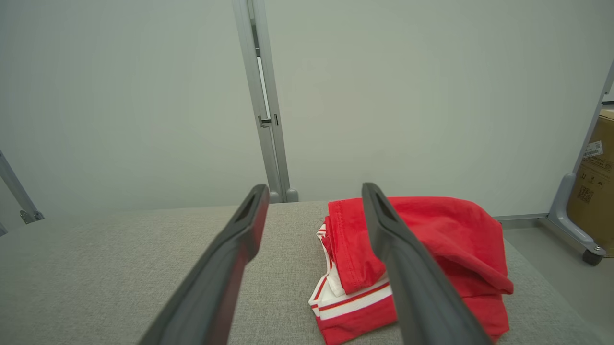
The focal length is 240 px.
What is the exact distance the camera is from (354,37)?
556 millimetres

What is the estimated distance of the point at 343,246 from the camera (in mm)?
289

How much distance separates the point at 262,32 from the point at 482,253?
22.73 inches

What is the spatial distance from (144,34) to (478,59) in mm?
790

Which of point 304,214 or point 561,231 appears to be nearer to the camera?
point 304,214

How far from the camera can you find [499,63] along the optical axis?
551 millimetres

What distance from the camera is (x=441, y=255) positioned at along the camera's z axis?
221 mm

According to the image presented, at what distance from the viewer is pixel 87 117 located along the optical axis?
24.83 inches

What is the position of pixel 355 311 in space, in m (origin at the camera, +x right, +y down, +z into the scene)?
(0.049, 0.143, 0.238)

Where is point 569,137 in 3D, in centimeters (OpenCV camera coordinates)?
(74.4, -9.5, 63.9)

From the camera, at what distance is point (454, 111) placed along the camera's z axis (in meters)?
0.61

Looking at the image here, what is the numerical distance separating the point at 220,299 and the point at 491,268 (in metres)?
0.26

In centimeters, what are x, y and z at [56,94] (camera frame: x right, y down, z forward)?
(-67.6, -20.6, 60.1)

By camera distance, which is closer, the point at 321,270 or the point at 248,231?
the point at 248,231

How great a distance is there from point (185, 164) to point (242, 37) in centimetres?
39.1

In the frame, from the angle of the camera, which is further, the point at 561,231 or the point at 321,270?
the point at 561,231

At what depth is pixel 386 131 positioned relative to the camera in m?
0.66

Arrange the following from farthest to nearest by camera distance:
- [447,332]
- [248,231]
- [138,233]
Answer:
[138,233]
[248,231]
[447,332]

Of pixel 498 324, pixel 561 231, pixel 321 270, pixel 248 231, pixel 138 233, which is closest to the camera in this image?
pixel 248 231

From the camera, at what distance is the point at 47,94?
0.60 m

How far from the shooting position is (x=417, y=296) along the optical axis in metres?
0.06

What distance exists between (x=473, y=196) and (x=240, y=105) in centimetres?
76.2

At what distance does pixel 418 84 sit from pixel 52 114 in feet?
3.28
